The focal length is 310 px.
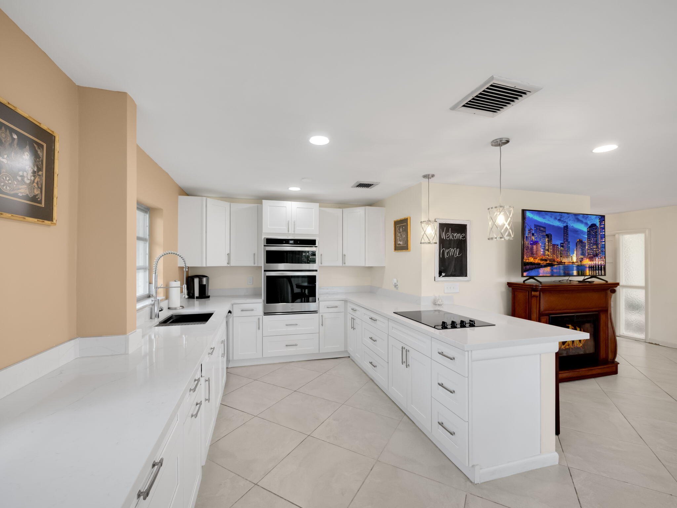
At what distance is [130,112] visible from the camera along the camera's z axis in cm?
173

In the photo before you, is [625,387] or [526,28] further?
[625,387]

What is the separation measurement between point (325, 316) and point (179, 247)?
2.07 meters

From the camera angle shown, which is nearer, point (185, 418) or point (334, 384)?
point (185, 418)

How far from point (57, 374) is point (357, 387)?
2569 millimetres

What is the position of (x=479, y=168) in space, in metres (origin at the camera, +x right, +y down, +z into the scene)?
(1.37, -0.83, 2.99)

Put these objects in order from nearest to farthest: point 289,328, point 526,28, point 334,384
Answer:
point 526,28 → point 334,384 → point 289,328

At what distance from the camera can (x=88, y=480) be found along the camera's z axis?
751 mm

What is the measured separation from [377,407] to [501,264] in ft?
7.55

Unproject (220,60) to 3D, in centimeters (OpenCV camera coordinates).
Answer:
(-54, -89, 140)

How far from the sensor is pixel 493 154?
2.58 metres

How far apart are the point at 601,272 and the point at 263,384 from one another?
14.5 feet

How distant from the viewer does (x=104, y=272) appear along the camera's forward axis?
165 cm

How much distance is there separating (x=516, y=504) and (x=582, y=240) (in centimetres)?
343

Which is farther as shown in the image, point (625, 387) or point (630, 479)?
point (625, 387)

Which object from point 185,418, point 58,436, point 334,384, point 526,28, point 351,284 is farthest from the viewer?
point 351,284

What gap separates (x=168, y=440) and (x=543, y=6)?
2.08 metres

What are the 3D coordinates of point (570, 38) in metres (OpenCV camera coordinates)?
(0.95, -0.88, 1.25)

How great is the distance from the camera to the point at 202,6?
3.62 feet

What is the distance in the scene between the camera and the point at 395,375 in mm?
2904

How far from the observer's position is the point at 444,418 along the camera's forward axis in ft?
7.05

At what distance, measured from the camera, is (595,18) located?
3.78ft

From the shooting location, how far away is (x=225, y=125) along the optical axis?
209cm
